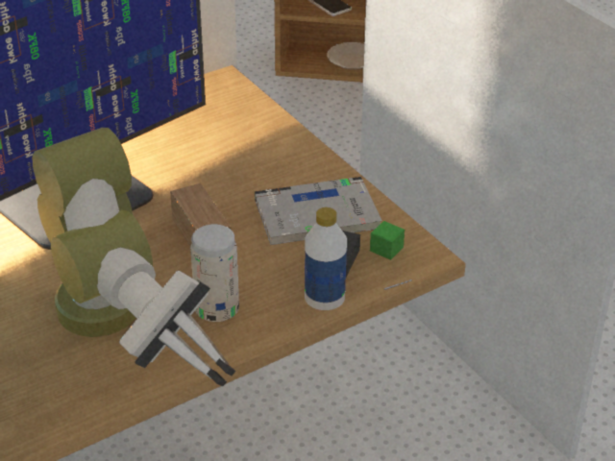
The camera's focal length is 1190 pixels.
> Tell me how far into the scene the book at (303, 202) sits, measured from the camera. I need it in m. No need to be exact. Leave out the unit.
2.0
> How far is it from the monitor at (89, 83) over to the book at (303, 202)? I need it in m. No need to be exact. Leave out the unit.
0.4
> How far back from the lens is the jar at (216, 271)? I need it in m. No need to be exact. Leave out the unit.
1.7
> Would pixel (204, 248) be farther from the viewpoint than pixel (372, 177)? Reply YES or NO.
NO
